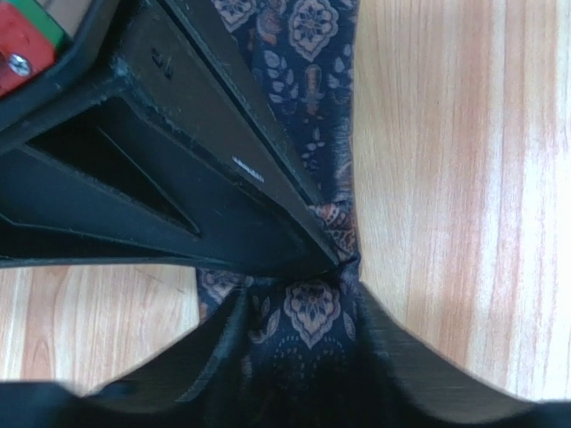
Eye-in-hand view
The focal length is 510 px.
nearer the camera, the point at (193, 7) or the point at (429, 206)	the point at (193, 7)
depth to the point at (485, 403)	7 cm
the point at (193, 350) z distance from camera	9 cm
